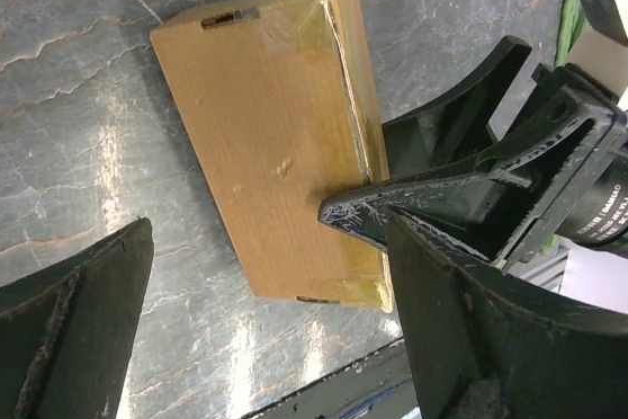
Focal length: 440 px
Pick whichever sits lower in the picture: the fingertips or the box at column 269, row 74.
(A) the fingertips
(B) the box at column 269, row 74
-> (A)
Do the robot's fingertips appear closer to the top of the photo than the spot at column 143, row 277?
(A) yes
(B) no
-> (A)
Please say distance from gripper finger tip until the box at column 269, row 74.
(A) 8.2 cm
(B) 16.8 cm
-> (A)
